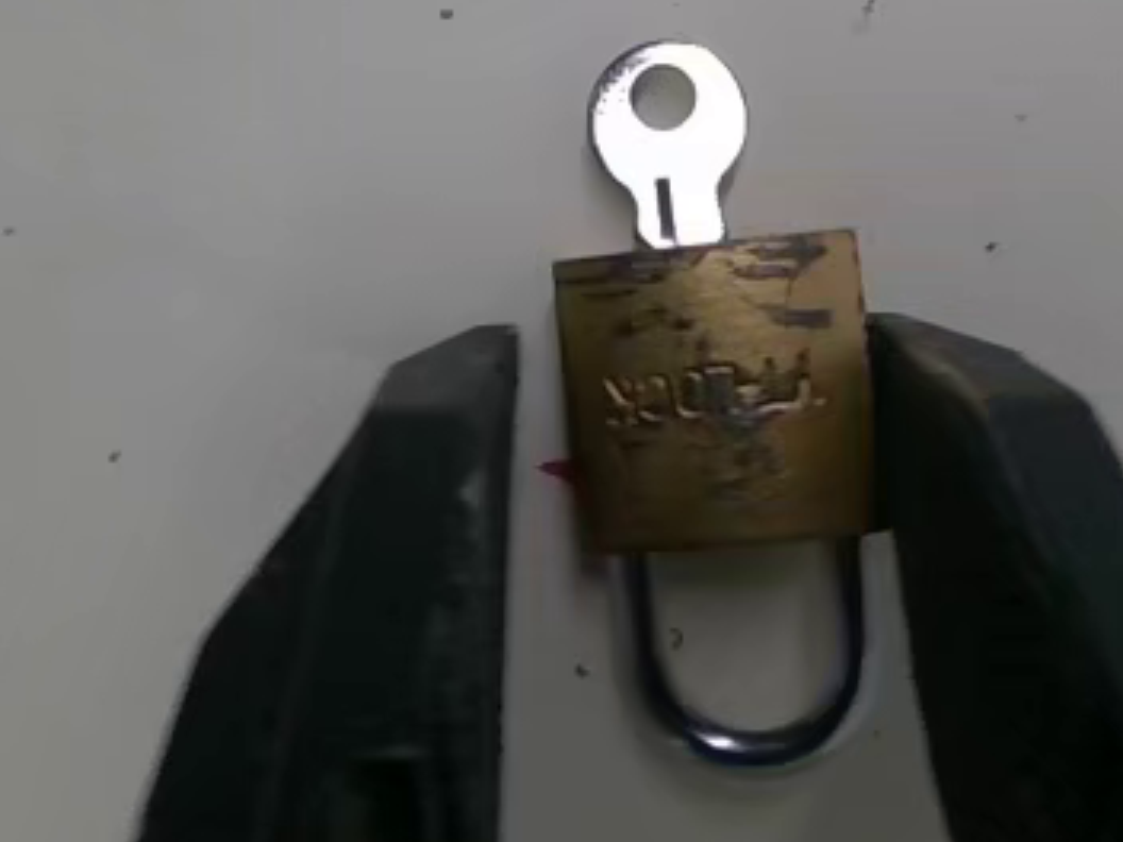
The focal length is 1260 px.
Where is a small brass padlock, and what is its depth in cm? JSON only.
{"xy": [713, 355], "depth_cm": 9.6}
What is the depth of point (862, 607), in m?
0.101
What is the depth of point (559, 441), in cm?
10.3
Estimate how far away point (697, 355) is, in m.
0.096
